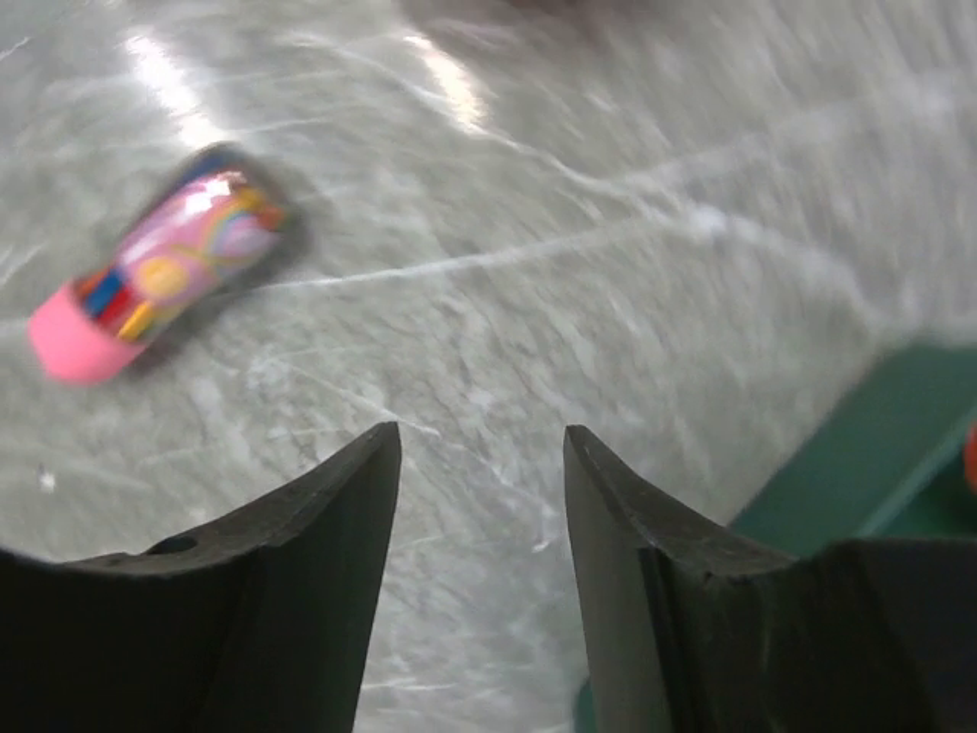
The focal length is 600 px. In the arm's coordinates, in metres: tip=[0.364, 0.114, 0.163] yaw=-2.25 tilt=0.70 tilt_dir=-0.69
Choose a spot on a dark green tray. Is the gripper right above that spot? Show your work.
Dark green tray: pixel (901, 443)
Going straight down, the gripper lands at: (492, 344)
Gap right in the picture: about 0.170 m
Gap up in the picture: about -0.032 m
Picture right, in the arm's axes = (cos(yaw), sin(yaw)) = (cos(-2.25), sin(-2.25)) = (-0.628, -0.778)
Picture up, in the arm's axes = (-sin(yaw), cos(yaw)) = (0.778, -0.628)
Move = gap right * picture right + gap up * picture up = 0.170 * (-0.628, -0.778) + (-0.032) * (0.778, -0.628) = (-0.132, -0.112) m
Target = tip + move = (0.364, 0.114) + (-0.132, -0.112) = (0.232, 0.002) m
Length of the move = sqrt((-0.132)^2 + (-0.112)^2) = 0.173 m
Lined up (within 0.02 m)? 0.173 >= 0.02, so no
